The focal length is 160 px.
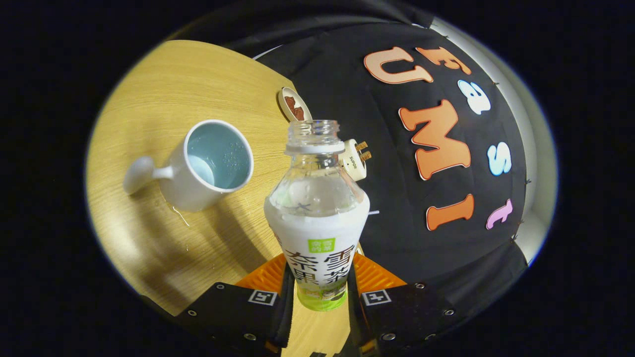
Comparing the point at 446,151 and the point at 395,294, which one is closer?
the point at 395,294

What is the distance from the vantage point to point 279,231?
0.253 ft

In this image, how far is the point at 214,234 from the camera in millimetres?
185

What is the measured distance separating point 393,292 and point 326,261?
0.047 m

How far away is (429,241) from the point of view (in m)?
0.660

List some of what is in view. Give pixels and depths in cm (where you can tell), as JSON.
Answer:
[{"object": "uncapped juice bottle", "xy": [317, 223], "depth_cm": 6.9}, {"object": "wooden table", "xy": [149, 99]}, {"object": "coaster", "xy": [294, 105], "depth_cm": 56.0}, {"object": "white cup", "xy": [211, 166], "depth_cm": 19.1}]

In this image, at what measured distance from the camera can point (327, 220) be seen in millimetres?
70

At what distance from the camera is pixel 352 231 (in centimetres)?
7.7

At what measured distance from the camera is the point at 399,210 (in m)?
0.681

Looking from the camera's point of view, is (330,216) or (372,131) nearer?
(330,216)

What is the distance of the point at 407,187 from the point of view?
0.643 meters

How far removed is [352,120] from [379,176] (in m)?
0.302

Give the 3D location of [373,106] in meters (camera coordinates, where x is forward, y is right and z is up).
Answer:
(0.606, 0.222, 0.390)

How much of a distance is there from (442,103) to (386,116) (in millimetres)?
297

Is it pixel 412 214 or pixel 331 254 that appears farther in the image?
pixel 412 214

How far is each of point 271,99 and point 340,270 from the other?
0.577 m

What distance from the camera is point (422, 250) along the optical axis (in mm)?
684

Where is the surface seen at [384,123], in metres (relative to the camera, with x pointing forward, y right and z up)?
(0.610, 0.263, 0.299)
